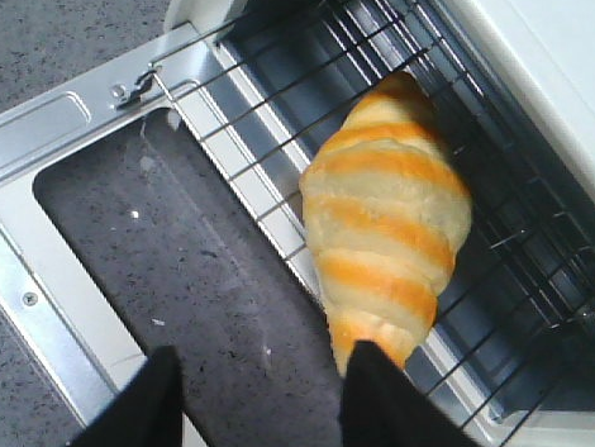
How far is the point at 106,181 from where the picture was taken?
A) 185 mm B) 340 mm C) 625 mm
B
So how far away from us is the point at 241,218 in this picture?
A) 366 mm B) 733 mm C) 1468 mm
A
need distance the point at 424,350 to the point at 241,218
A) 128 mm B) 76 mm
A
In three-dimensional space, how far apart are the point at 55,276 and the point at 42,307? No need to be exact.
15 mm
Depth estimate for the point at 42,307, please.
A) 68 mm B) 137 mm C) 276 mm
C
